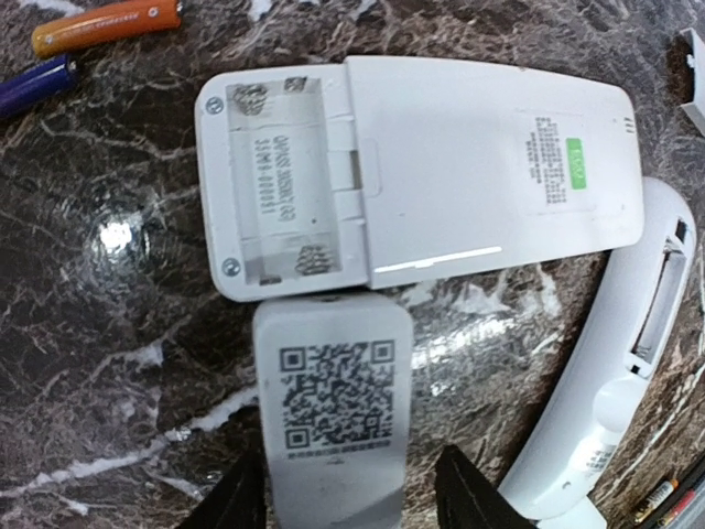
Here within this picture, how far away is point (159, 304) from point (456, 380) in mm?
90

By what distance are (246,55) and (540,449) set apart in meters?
0.156

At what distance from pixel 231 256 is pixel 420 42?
0.081m

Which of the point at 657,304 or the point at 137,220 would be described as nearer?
the point at 137,220

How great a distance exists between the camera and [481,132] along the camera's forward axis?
85 mm

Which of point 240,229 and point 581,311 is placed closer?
point 240,229

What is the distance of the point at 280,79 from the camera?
0.077 m

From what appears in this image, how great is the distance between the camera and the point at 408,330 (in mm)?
83

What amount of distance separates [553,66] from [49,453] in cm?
21.6

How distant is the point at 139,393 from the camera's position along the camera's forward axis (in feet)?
0.301

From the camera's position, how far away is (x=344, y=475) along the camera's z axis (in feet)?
0.274

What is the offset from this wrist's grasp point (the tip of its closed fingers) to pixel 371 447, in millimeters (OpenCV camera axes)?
(4, -10, -8)

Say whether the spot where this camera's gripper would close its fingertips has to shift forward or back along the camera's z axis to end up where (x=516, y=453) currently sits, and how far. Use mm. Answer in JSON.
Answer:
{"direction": "forward", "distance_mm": 29}

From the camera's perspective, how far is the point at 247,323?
9.6 cm

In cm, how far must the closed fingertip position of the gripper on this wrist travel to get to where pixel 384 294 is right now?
4.8

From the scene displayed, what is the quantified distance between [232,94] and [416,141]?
0.043m

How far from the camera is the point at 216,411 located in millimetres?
97

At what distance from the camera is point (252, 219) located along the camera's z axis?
0.267 feet

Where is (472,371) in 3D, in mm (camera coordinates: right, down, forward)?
(41, 33, 112)

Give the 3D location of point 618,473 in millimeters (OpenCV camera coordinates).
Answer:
(147, 111, 143)

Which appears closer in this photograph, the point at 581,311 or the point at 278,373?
the point at 278,373

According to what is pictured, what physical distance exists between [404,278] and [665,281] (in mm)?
115

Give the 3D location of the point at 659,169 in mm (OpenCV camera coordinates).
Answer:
(141, -43, 124)

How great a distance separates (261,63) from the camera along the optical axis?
0.088 metres

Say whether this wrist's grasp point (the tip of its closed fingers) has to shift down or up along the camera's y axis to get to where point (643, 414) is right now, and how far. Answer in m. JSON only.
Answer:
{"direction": "down", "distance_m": 0.022}
